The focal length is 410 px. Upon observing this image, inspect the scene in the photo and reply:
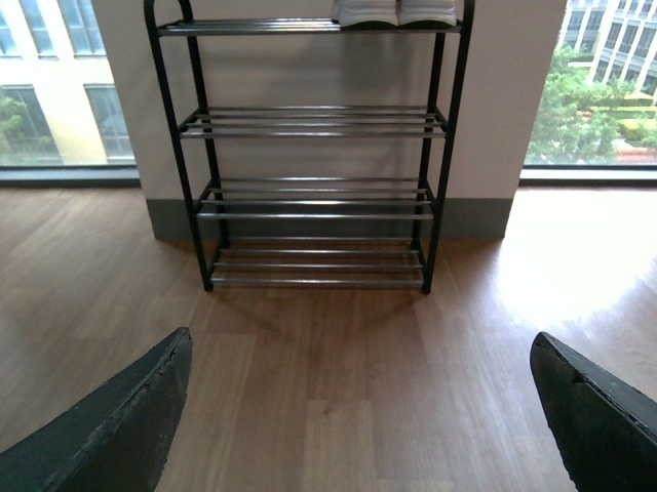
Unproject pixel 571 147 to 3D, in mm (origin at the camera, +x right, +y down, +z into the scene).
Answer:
(840, -361, 1404)

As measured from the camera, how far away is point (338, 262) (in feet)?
3.308

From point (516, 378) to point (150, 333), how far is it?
0.689 metres

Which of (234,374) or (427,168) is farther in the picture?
(427,168)

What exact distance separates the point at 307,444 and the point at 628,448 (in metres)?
0.600

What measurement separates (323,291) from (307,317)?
0.295ft

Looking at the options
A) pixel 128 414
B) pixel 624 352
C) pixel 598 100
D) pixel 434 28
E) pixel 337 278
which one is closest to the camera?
pixel 128 414

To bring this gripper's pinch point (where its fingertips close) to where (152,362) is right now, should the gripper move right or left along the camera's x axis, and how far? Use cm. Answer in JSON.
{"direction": "left", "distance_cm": 4.4}

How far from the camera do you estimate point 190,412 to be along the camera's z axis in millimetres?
655

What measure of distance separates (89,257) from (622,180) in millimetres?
1669

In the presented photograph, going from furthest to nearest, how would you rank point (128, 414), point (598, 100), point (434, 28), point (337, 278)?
point (598, 100) > point (337, 278) > point (434, 28) > point (128, 414)

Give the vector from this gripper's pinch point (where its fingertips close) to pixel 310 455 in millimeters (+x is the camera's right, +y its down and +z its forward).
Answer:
(-34, 276, 492)

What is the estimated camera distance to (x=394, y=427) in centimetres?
62.9

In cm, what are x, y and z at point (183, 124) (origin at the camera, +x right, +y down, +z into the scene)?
(-28.2, -24.6, 78.9)

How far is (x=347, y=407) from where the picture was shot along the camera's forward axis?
0.661 meters

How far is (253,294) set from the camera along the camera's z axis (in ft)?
2.987

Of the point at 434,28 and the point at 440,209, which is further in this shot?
the point at 440,209

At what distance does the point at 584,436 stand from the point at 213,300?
869mm

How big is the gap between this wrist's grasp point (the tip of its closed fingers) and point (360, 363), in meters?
0.664

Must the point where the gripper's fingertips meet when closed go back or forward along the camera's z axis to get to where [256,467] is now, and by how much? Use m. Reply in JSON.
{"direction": "forward", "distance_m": 0.478}

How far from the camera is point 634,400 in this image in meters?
0.074

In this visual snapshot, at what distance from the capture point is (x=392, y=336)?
31.27 inches

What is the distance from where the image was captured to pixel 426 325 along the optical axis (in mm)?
818

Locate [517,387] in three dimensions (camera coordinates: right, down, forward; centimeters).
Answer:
(32.1, 23.3, 69.0)

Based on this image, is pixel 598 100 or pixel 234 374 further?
pixel 598 100

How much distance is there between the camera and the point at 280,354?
0.758 metres

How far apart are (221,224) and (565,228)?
95.8cm
